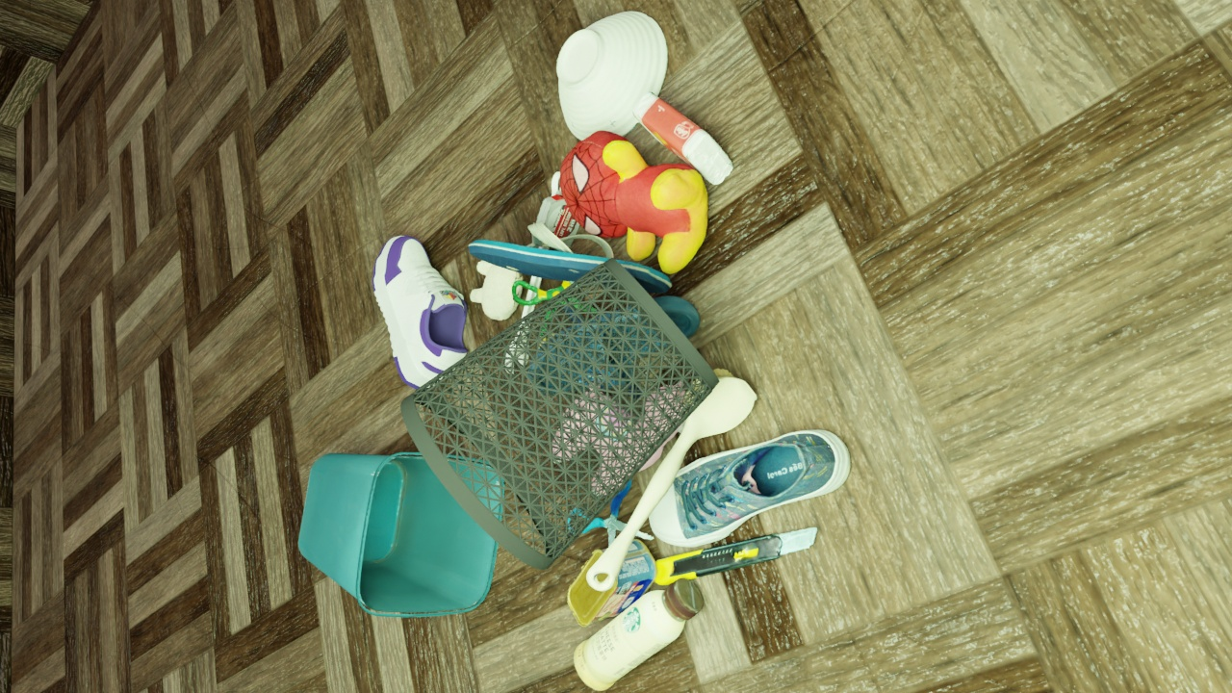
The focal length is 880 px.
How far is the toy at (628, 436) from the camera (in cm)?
98.4
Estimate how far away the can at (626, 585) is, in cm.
97.1
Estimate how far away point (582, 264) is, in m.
0.991
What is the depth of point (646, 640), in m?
0.923
